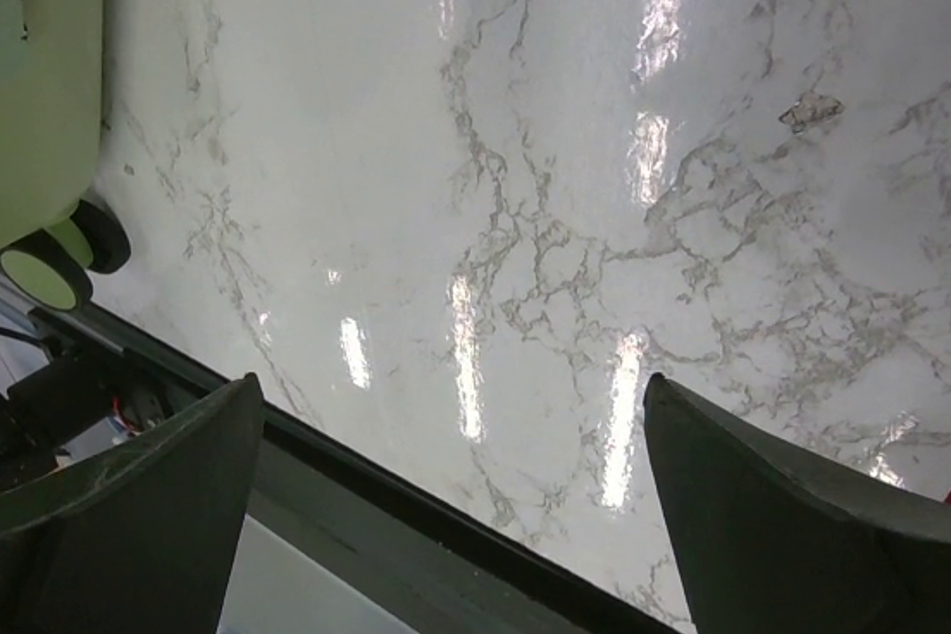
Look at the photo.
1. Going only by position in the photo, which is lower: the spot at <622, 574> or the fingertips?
The spot at <622, 574>.
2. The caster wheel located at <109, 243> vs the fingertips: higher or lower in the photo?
Higher.
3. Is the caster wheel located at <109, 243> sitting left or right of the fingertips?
Left.
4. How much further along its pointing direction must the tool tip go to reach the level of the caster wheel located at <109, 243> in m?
0.210 m.
